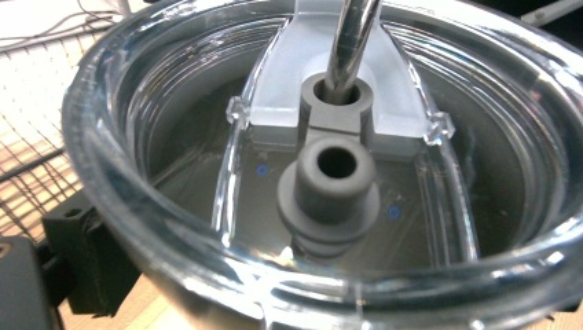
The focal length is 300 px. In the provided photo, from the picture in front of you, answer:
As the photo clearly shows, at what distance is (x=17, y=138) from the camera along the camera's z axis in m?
0.275

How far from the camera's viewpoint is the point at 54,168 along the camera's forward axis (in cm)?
25.4

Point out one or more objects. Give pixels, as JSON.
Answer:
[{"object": "steel straw", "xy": [352, 41]}, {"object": "clear lid", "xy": [206, 206]}, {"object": "grey rubber stopper", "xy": [329, 189]}]

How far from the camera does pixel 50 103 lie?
31.1 cm

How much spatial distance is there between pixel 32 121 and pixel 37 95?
0.045 meters

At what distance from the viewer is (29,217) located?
0.222m

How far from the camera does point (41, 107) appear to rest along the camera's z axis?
1.004ft

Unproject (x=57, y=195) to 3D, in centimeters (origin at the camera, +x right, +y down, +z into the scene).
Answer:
(-18.8, 2.5, 23.7)

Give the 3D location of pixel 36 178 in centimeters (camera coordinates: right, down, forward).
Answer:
(-21.2, 1.1, 24.6)

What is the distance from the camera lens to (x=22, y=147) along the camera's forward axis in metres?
0.267

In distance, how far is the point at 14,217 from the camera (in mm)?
220

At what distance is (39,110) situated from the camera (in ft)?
0.992
